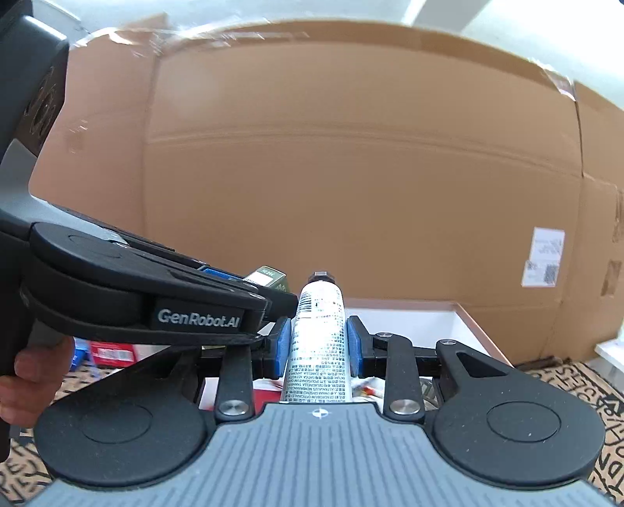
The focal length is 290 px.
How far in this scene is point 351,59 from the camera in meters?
0.306

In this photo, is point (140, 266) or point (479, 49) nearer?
point (140, 266)

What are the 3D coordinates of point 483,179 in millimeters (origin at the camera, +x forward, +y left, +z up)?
(329, -212, 94)

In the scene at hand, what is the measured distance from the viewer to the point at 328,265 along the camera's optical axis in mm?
367

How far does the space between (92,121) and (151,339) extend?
48.3cm

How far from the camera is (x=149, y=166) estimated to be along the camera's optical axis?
1.141ft

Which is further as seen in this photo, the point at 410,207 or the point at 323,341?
the point at 410,207

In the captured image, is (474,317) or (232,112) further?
(474,317)

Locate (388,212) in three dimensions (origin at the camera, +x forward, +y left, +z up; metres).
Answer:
(0.347, -0.082, 0.048)

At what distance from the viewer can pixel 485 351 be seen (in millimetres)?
267

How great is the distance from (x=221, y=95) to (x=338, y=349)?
34.6 cm

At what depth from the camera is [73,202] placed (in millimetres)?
359

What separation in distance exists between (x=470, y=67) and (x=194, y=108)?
37.4 centimetres

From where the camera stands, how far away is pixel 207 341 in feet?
0.255

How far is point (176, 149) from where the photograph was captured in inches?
13.39

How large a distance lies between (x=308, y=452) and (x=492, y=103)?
1.388ft

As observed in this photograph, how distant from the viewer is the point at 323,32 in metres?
0.299

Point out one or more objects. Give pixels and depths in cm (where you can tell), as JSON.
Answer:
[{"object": "patterned mat", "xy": [585, 390]}, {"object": "dark screw cap", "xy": [321, 277], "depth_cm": 17.0}, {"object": "box", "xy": [474, 326], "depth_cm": 30.5}]
